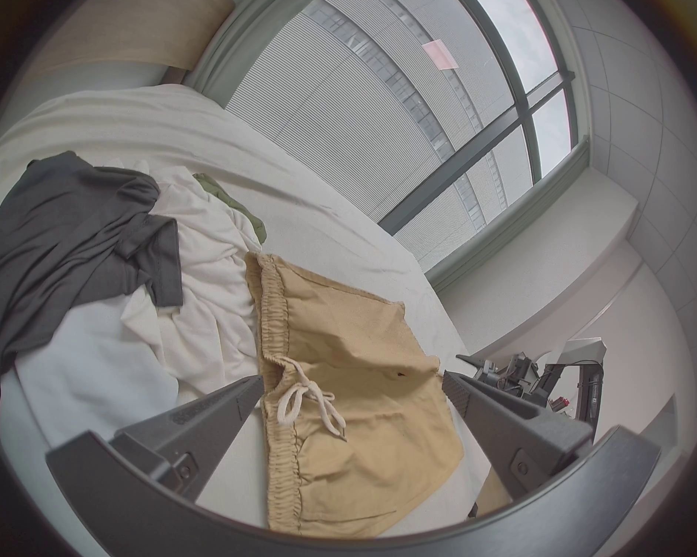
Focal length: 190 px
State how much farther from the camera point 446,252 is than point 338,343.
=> Roughly 153.6cm
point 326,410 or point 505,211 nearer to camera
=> Point 326,410
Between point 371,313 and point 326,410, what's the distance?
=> Roughly 26.8cm
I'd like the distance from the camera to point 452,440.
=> Roughly 31.9cm
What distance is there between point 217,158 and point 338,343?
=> Roughly 47.6cm
